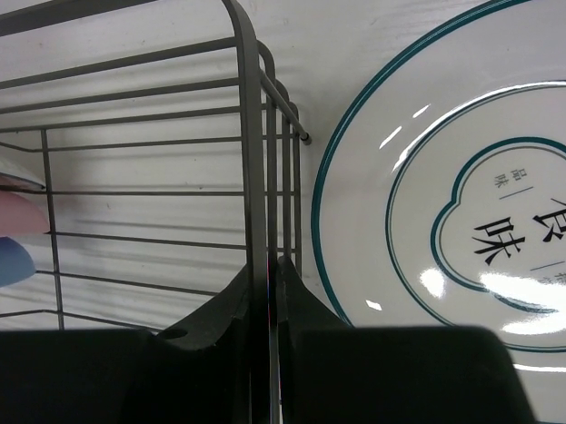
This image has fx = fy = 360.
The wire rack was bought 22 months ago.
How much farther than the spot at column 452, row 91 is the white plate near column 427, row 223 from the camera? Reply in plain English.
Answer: The white plate near column 427, row 223 is 0.028 m farther back.
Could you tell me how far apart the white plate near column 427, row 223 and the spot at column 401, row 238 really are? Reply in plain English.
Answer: About 0.016 m apart.
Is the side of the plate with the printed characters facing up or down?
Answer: The side with the printed characters is facing up.
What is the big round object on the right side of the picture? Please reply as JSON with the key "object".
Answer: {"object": "plate"}
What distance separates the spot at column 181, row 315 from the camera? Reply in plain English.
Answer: Looks like 0.288 m.
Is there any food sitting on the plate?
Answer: No, there is no food on the visible part of the plate.
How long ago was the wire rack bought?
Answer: 22 months ago
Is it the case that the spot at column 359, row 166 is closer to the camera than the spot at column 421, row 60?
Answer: no
